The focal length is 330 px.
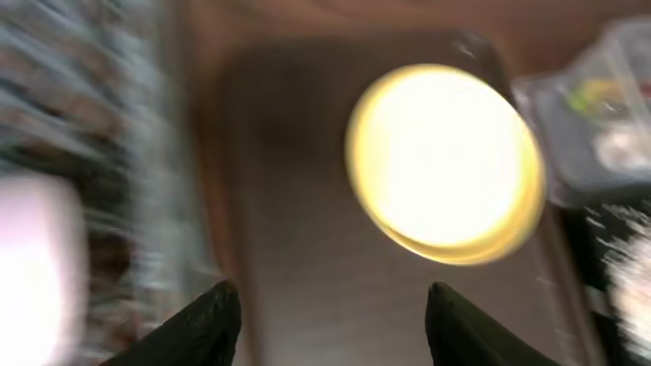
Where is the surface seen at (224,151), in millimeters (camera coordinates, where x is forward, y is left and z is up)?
(286, 90, 27)

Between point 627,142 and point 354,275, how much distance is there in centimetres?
30.9

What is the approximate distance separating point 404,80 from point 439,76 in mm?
37

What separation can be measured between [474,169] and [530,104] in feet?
0.345

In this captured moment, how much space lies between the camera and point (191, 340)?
2.73 inches

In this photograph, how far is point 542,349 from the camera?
0.296m

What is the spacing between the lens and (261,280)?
0.887 feet

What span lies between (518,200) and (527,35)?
7.87 inches

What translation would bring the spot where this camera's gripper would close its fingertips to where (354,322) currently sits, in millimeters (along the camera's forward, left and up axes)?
(180, -23, -83)

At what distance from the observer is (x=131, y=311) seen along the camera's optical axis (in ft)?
0.795

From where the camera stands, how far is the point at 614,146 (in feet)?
1.098

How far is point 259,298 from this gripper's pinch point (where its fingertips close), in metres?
0.190

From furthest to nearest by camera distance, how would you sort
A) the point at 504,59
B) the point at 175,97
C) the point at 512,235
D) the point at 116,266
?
1. the point at 504,59
2. the point at 512,235
3. the point at 175,97
4. the point at 116,266

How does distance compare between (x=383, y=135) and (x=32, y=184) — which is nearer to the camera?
(x=32, y=184)

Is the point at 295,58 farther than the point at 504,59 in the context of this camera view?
No

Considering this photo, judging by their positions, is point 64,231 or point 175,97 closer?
point 64,231

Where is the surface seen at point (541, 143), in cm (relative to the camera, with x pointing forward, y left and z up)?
(34.3, -22.3, 4.1)

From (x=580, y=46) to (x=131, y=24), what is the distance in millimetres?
476

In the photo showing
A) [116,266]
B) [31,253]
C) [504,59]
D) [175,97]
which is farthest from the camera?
[504,59]

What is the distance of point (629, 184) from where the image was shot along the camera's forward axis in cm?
34.5

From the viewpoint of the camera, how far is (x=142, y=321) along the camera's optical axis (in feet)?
0.791

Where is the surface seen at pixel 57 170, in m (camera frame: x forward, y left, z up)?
(0.251, 0.208, 0.010)

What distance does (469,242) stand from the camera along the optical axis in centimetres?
30.1

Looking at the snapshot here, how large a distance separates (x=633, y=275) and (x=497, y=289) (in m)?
0.150

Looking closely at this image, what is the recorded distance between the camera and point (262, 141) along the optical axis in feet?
0.968

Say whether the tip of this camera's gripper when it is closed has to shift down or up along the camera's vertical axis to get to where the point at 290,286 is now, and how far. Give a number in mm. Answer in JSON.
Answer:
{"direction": "down", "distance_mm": 51}

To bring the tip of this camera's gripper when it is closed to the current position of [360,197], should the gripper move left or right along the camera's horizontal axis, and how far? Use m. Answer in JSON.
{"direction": "right", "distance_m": 0.030}
